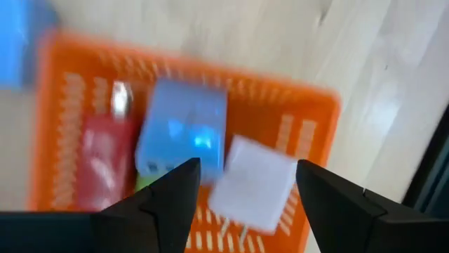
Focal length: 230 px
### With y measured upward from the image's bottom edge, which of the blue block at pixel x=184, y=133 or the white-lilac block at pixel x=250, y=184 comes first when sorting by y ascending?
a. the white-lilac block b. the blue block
a.

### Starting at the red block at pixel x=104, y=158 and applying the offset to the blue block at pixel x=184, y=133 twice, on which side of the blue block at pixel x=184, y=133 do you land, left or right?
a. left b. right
b.

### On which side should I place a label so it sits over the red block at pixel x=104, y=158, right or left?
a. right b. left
b.

